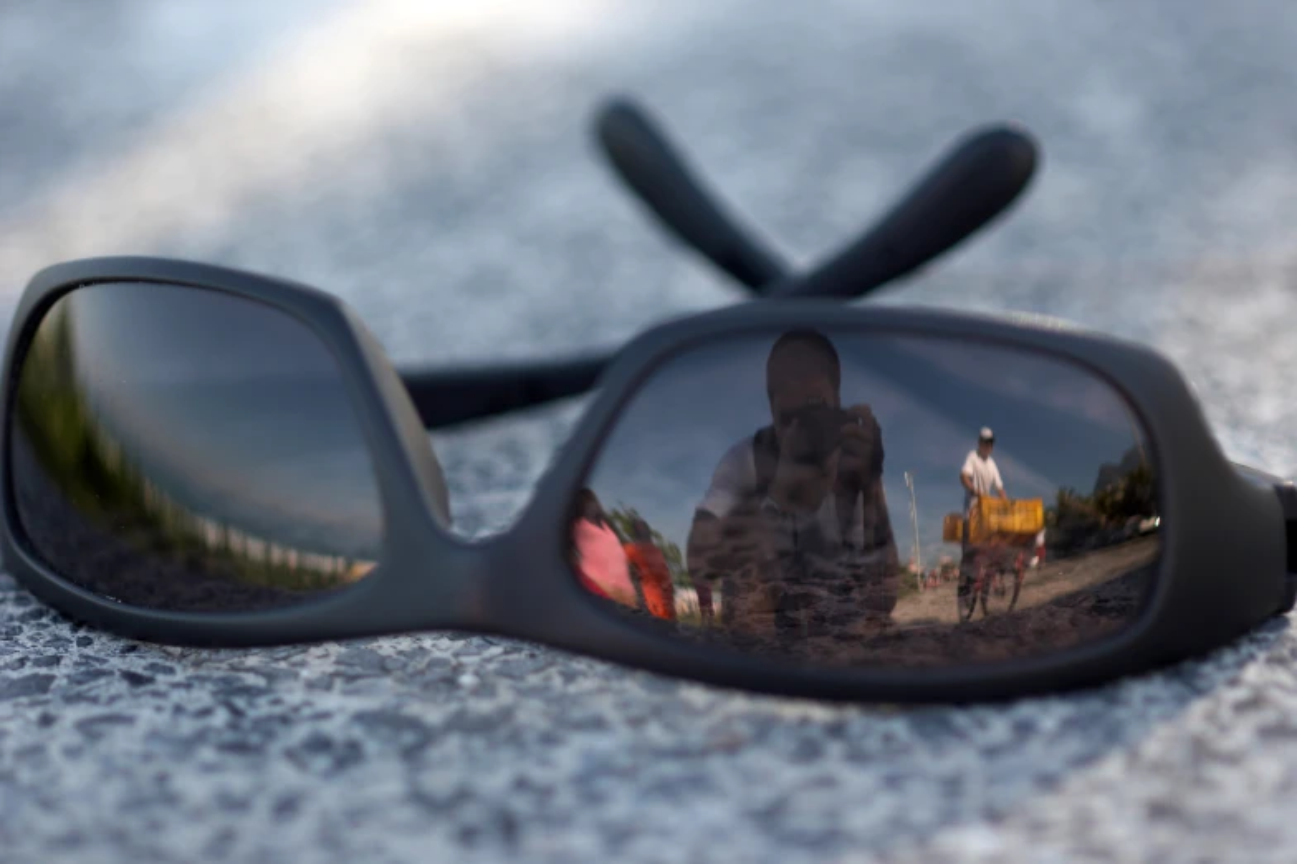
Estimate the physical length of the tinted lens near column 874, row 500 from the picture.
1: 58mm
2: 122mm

1

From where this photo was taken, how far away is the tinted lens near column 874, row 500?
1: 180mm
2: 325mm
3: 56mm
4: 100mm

1

